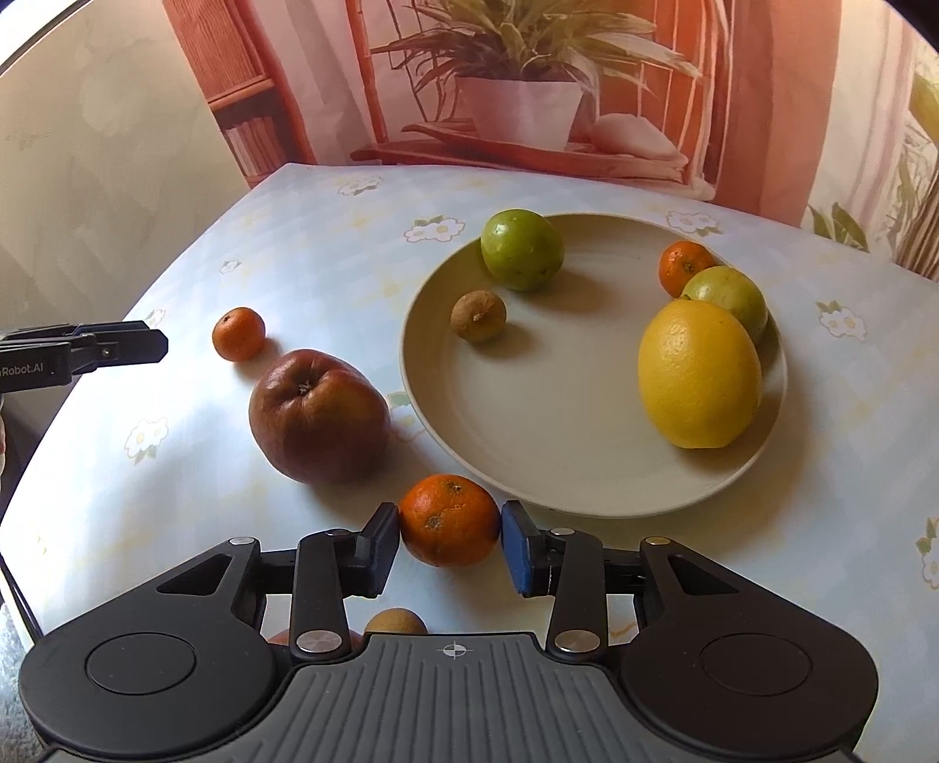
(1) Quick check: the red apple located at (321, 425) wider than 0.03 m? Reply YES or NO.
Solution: YES
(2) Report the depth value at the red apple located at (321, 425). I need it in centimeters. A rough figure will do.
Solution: roughly 17 cm
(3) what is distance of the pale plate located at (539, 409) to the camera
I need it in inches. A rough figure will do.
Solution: roughly 8 in
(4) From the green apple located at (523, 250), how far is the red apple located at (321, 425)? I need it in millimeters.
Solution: roughly 139 mm
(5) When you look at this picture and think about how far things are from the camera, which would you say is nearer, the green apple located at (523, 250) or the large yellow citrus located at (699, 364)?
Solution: the large yellow citrus
